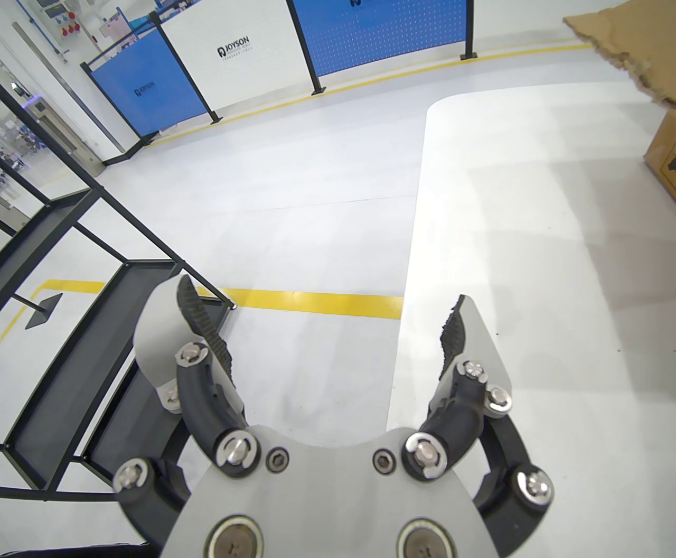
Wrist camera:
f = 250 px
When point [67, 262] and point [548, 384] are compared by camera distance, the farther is point [67, 262].
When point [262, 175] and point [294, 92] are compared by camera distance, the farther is point [294, 92].
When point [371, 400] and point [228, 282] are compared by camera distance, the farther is point [228, 282].
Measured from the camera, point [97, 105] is 2.92 m away.
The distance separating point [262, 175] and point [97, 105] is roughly 3.07 m.
